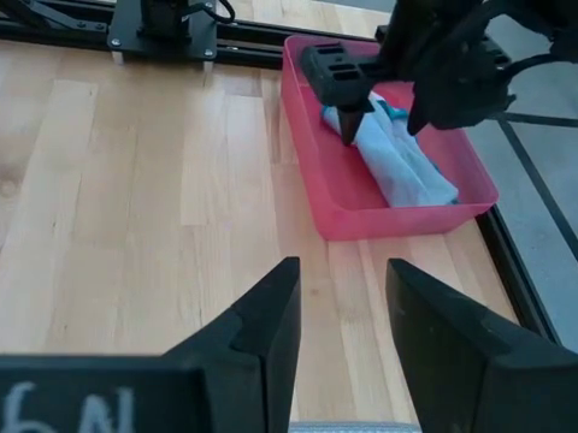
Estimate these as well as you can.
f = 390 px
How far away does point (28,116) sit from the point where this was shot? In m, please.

About 0.408 m

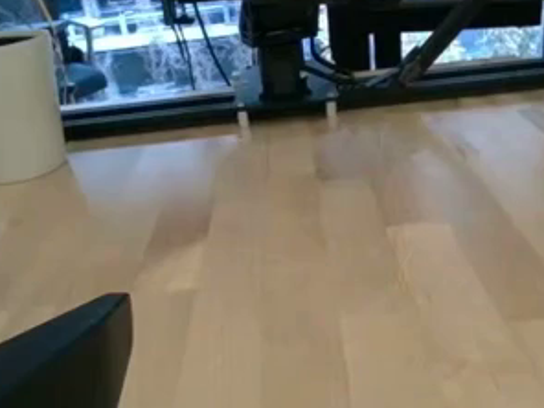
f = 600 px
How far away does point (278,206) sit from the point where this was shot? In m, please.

About 0.506 m

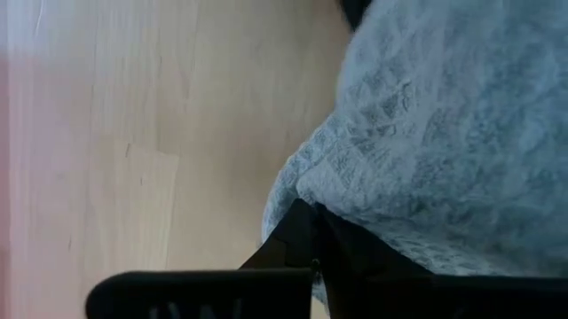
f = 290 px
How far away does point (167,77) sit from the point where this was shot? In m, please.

About 0.117 m

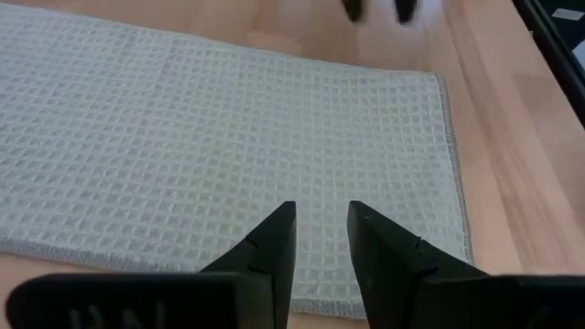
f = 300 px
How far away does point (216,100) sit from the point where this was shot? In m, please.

About 0.213 m

